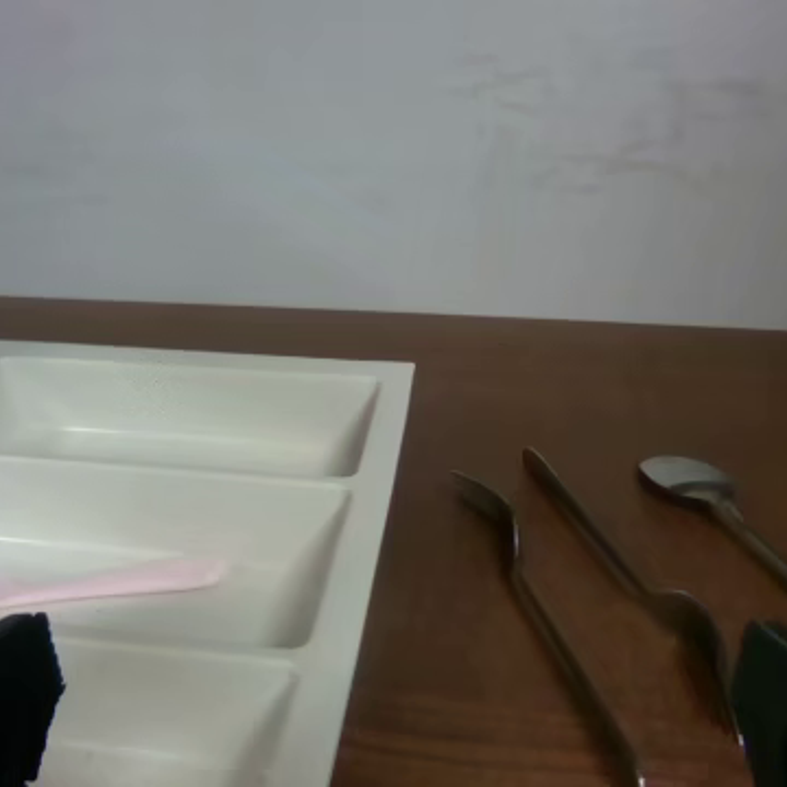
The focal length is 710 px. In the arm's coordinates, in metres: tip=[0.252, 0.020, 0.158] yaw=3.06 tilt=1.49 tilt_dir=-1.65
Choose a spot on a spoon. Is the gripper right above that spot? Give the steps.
Spoon: pixel (691, 482)
Going straight down, the gripper lands: below the picture
Offset right in the picture: about 0.170 m
Offset up in the picture: about 0.263 m
Picture right, in the arm's axes = (cos(yaw), sin(yaw)) = (cos(3.06), sin(3.06)) = (-0.997, 0.082)
Picture up, in the arm's axes = (-sin(yaw), cos(yaw)) = (-0.082, -0.997)
Move = offset right * picture right + offset up * picture up = 0.170 * (-0.997, 0.082) + 0.263 * (-0.082, -0.997) = (-0.191, -0.248) m
Target = tip + move = (0.252, 0.020) + (-0.191, -0.248) = (0.061, -0.228) m
Distance to move = sqrt((-0.191)^2 + (-0.248)^2) = 0.313 m
Lined up (within 0.02 m)? 0.313 >= 0.02, so no
